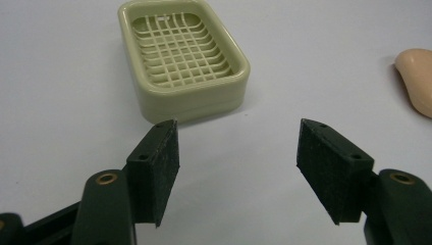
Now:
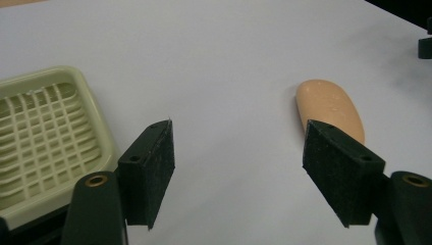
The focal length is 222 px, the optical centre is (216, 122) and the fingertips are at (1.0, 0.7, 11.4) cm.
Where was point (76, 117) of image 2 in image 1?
[203, 42]
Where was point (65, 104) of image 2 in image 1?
[191, 31]
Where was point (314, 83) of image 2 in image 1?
[417, 53]
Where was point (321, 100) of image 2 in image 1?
[429, 70]
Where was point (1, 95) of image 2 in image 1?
[143, 13]
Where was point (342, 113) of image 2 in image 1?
out of view
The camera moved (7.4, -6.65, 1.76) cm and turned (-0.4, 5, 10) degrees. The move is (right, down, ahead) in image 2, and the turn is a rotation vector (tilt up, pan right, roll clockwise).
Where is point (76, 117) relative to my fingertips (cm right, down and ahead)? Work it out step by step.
Same point in image 1: (203, 42)
Lens distortion: small
Corrected for the turn = (203, 42) rotated by (0.4, -5, -10) degrees = (169, 45)
Disparity in x = 169 - 76 = 93 px
Pixels from centre = 169 - 216 = -47 px
Depth = (focal length × move right - pixels from centre × move ahead) / disparity = (222 × 7.4 - (-47) × 1.76) / 93 = (1642.8 - (-82.72)) / 93 = 1725.52 / 93 = 18.6 cm
Right of the camera = (x - centre x) × depth / focal length = (76 - 216) × 18.6 / 222 = -11.7 cm
Down from the camera = (y - centre y) × depth / focal length = (117 - 122) × 18.6 / 222 = -0.4 cm
From the fingertips = (right, down, depth) - fingertips = (-11.7, -0.4, 18.6) - (1.0, 0.7, 11.4) = (-12.7, -1.1, 7.2) cm
Is that point where the fingertips would close? no
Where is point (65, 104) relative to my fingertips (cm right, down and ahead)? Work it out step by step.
Same point in image 1: (191, 31)
Lens distortion: small
Corrected for the turn = (191, 31) rotated by (0.4, -5, -10) degrees = (155, 35)
Disparity in x = 155 - 65 = 90 px
Pixels from centre = 155 - 216 = -61 px
Depth = (focal length × move right - pixels from centre × move ahead) / disparity = (222 × 7.4 - (-61) × 1.76) / 90 = (1642.8 - (-107.36)) / 90 = 1750.16 / 90 = 19.4 cm
Right of the camera = (x - centre x) × depth / focal length = (65 - 216) × 19.4 / 222 = -13.2 cm
Down from the camera = (y - centre y) × depth / focal length = (104 - 122) × 19.4 / 222 = -1.6 cm
From the fingertips = (right, down, depth) - fingertips = (-13.2, -1.6, 19.4) - (1.0, 0.7, 11.4) = (-14.2, -2.3, 8.0) cm
Is that point where the fingertips would close? no
